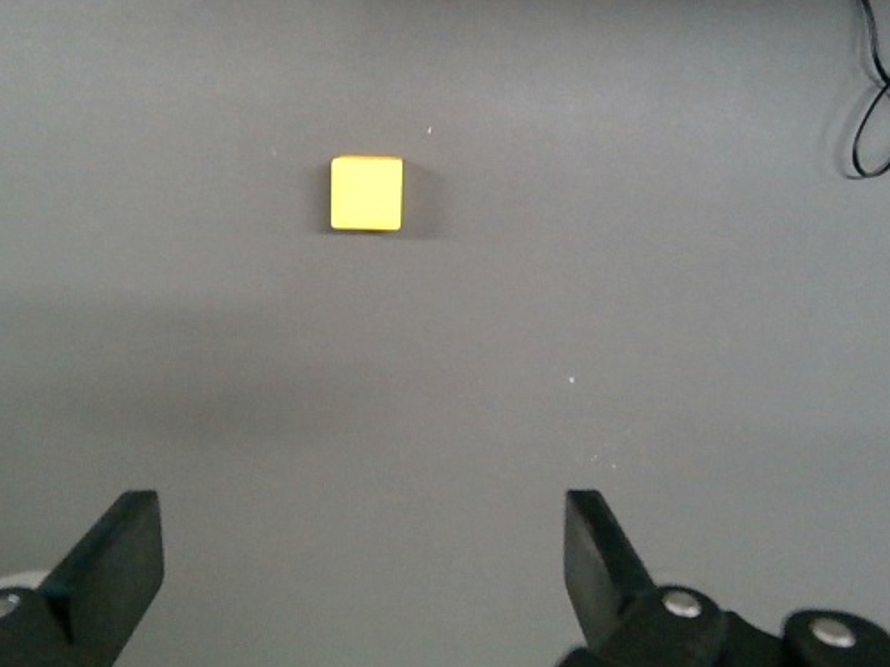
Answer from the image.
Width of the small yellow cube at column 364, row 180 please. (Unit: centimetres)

About 5.0 centimetres.

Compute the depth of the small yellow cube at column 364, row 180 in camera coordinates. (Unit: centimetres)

About 49.5 centimetres.

